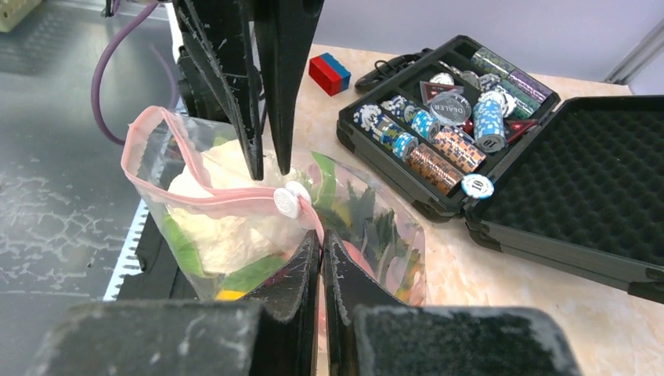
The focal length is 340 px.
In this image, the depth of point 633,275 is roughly 28.6 centimetres.
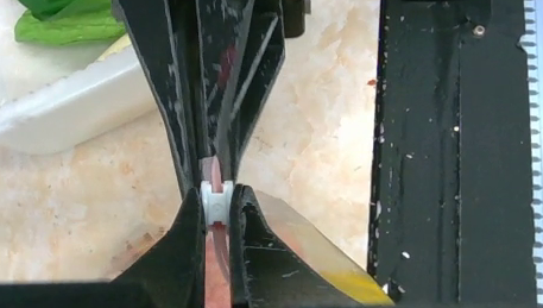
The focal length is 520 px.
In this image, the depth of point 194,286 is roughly 8.1 centimetres.
